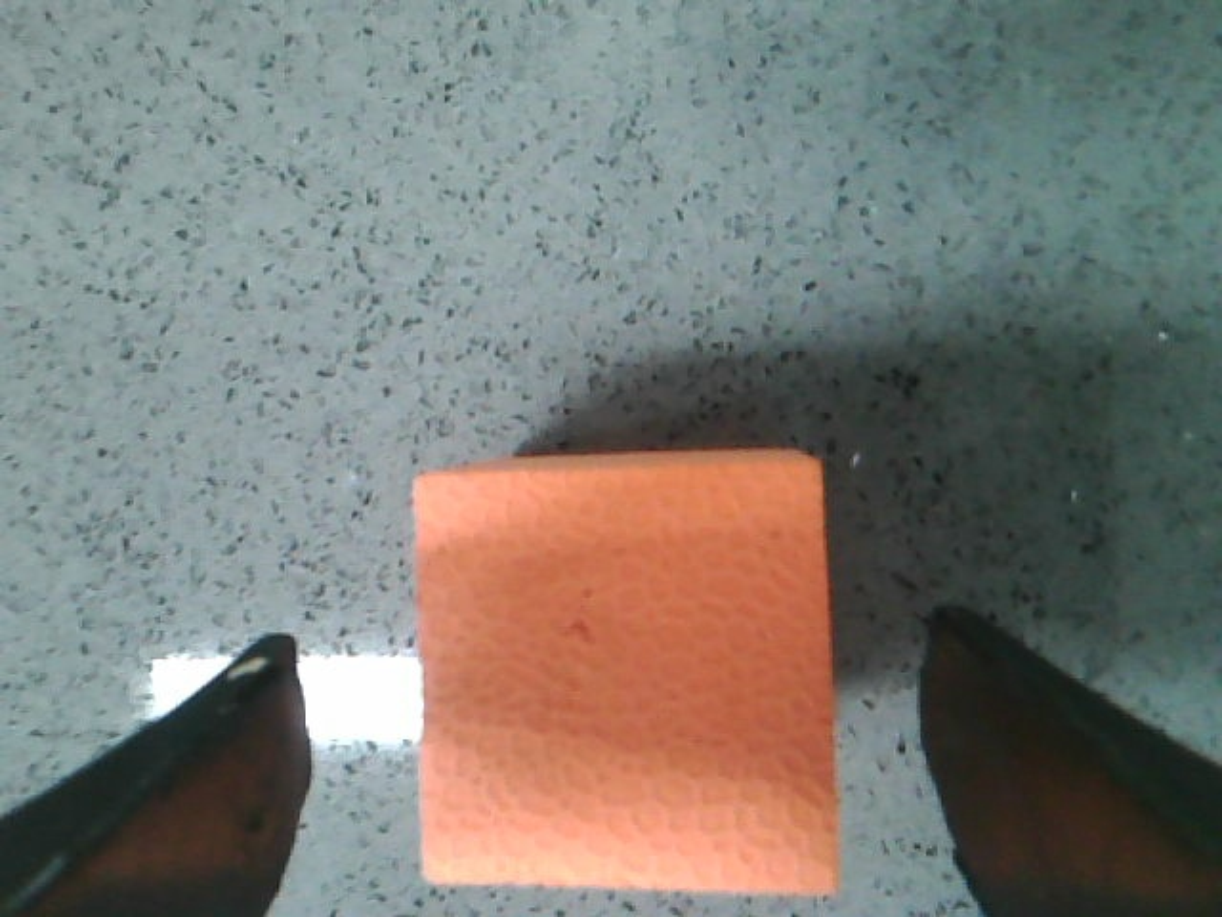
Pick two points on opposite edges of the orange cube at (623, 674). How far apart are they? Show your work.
Physical size ≈ 5.7 cm
Endpoints: (424, 678), (831, 670)
Apparent size = √((831 - 424)² + (678 - 670)²) = 407 px
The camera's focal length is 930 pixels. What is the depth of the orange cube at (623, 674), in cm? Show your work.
Depth = focal length × physical size / apparent size = 930 × 5.7 / 407 = 13.0 cm
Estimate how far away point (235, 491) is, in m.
0.202
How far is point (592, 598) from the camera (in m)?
0.131
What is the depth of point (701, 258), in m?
0.192
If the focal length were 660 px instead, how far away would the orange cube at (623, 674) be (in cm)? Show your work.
Depth = focal length × physical size / apparent size = 660 × 5.7 / 407 = 9.2 cm
